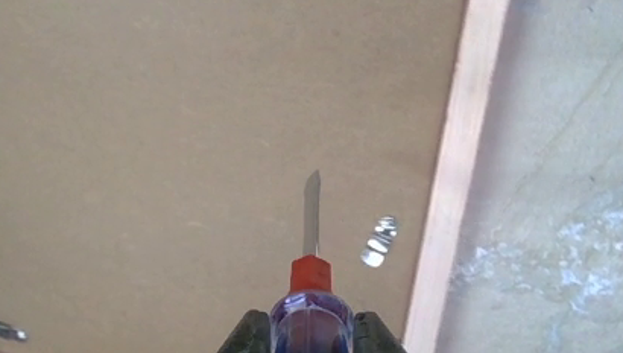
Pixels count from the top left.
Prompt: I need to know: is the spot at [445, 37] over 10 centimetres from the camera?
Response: Yes.

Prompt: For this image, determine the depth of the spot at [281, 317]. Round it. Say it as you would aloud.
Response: Fifteen centimetres.

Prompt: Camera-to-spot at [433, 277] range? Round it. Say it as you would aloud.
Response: Twenty-nine centimetres.

